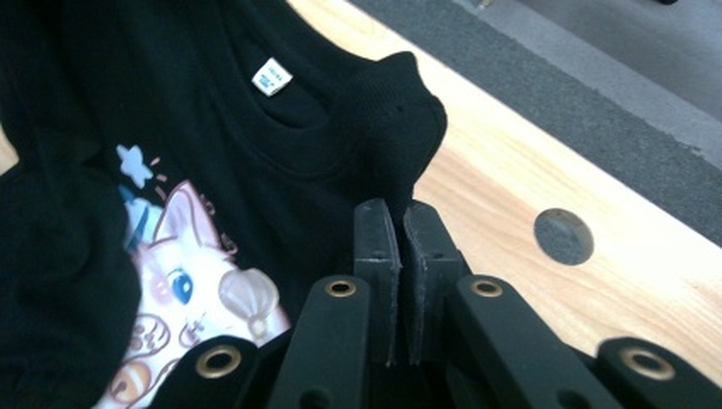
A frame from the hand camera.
camera range to the spot at pixel (571, 171) - 328 millimetres
depth reading for the spot at pixel (642, 149) - 1092 millimetres
camera range to the spot at pixel (527, 314) - 63 millimetres
the spot at pixel (630, 236) distance from viewpoint - 303 millimetres
the spot at pixel (482, 65) observed depth - 1196 millimetres
